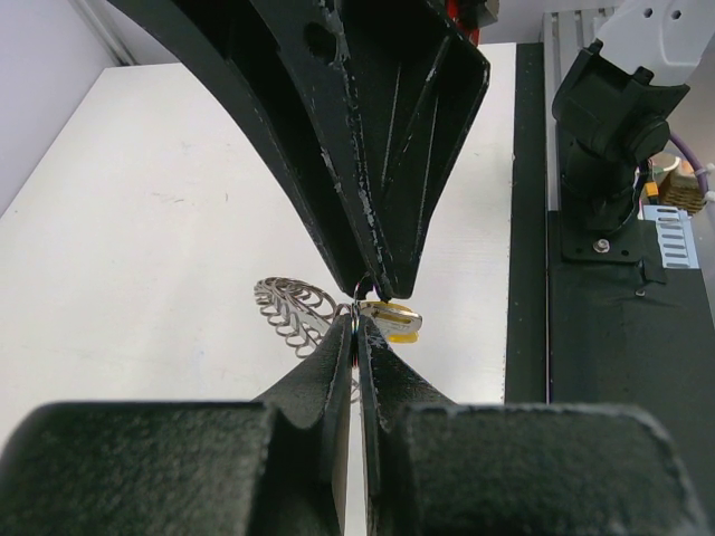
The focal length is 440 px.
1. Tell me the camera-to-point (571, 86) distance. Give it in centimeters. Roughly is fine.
36
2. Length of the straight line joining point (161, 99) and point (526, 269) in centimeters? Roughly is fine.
61
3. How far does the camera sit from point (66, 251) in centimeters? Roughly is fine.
56
